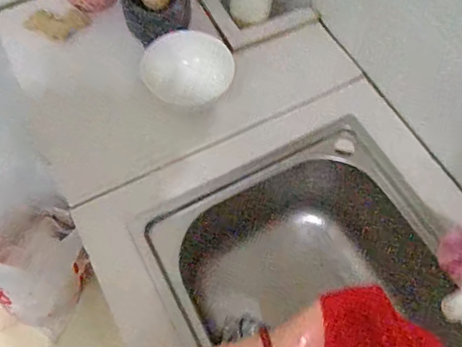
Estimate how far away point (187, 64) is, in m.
0.70
